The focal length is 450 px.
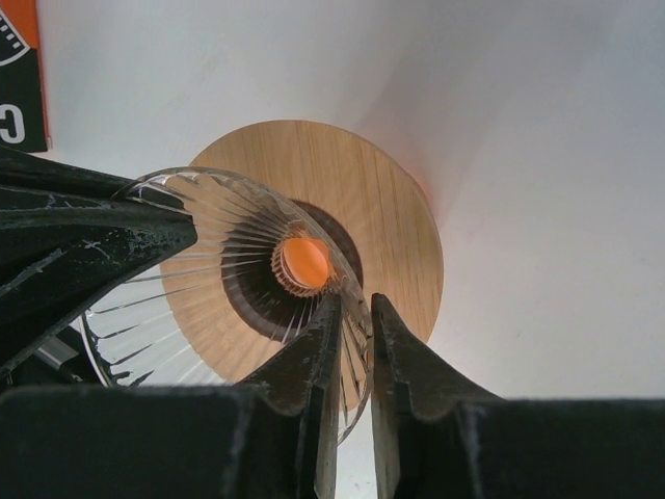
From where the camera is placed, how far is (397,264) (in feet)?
0.542

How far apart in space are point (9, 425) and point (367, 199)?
5.43 inches

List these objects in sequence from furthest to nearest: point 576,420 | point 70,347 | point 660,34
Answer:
point 70,347 > point 660,34 > point 576,420

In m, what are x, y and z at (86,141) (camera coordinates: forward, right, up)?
(0.358, -0.190, 0.083)

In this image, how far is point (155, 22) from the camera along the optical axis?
318 mm

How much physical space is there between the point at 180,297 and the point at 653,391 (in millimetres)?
299

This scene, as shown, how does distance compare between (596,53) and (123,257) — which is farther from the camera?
(596,53)

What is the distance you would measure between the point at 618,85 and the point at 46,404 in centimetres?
30.2

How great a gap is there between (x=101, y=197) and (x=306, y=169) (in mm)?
70

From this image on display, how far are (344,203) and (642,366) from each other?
248 millimetres

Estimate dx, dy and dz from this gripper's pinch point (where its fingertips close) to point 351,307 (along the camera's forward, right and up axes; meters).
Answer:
(0.017, -0.001, -0.004)

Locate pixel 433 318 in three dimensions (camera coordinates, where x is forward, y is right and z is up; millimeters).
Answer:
(169, 39, -26)

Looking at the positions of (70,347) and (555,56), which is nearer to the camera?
(555,56)

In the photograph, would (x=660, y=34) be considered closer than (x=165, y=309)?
No

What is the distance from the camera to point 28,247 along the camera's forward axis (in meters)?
0.114

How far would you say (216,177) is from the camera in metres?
0.170

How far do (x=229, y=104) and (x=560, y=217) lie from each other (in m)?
0.235

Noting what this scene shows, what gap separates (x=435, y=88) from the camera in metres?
0.276

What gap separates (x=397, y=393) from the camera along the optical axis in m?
0.070

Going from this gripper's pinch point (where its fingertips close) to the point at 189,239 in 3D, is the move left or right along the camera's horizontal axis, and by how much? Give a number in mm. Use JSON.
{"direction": "left", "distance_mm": 55}

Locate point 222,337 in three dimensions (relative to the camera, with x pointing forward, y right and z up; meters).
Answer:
(0.195, -0.047, -0.038)

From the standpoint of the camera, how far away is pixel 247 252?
0.188 meters

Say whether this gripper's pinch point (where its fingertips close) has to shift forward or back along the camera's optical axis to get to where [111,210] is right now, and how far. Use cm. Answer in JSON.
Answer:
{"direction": "back", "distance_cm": 2.7}

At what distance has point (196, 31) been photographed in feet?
1.022

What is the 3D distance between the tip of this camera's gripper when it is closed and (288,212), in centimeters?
4.6

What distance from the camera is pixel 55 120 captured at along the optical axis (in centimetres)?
36.1

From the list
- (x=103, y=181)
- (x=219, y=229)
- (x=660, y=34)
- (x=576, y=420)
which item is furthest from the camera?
(x=660, y=34)
